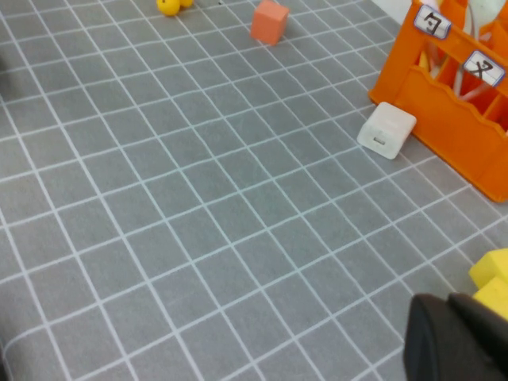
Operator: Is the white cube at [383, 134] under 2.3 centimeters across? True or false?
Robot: False
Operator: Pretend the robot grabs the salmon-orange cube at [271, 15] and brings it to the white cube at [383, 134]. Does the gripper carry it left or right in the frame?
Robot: Right
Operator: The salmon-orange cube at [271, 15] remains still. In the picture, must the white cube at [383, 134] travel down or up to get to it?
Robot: Up
